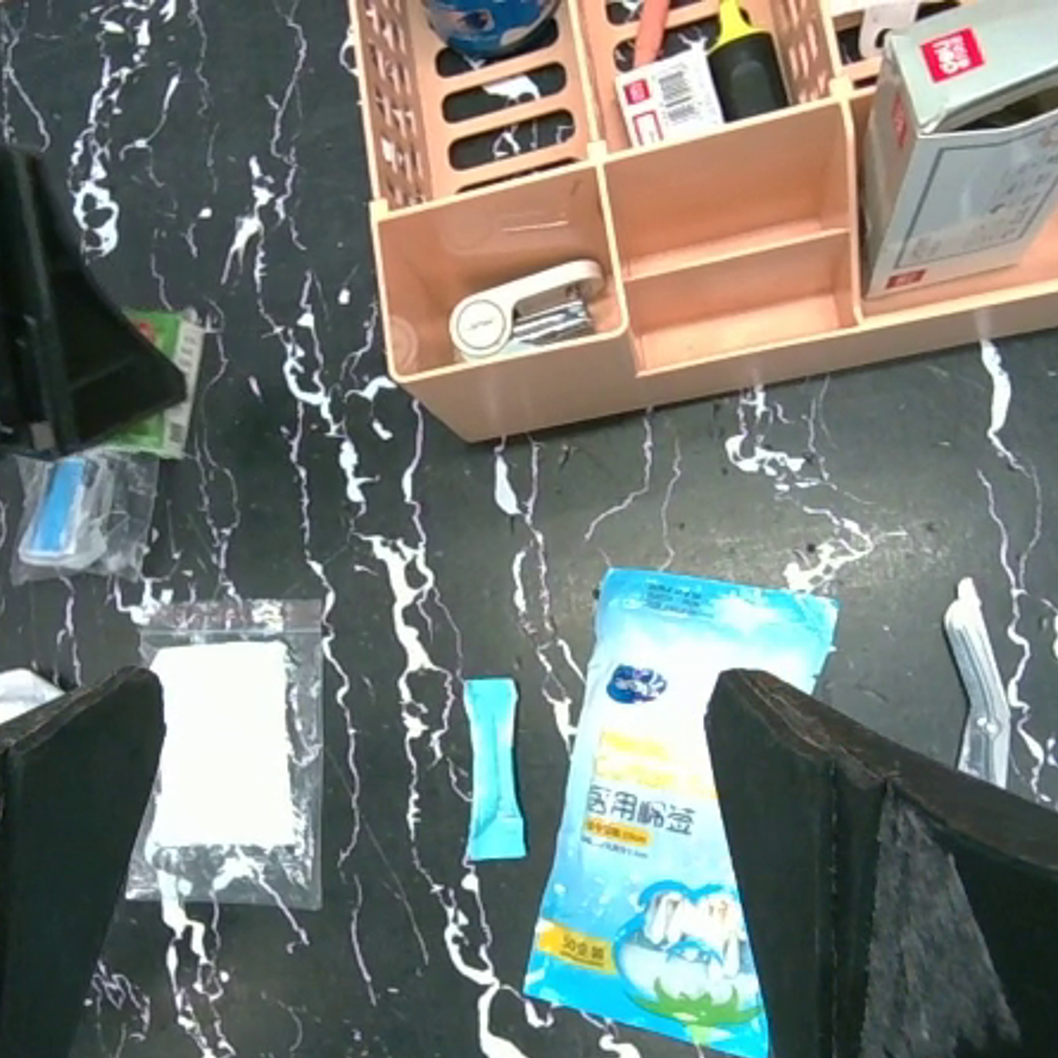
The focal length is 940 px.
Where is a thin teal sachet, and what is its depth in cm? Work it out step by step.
Location: (490, 766)
Edge pixels: (493, 678), (496, 859)
Apparent size = √((496 − 493)² + (859 − 678)²) = 181 px
Physical size ≈ 7.4 cm
Distance = focal length × physical size / apparent size = 940 × 7.4 / 181 = 38.4 cm
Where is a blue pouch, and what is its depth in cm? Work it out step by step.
Location: (688, 809)
Edge pixels: (646, 1027), (716, 581)
Apparent size = √((716 − 646)² + (1027 − 581)²) = 451 px
Physical size ≈ 17.6 cm
Distance = focal length × physical size / apparent size = 940 × 17.6 / 451 = 36.7 cm
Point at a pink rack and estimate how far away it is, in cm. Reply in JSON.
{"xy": [721, 357], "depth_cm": 34.6}
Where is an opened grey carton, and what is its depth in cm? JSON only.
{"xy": [994, 117], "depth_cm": 25.2}
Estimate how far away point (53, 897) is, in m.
0.109
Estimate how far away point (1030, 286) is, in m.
0.321
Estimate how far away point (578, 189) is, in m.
0.330
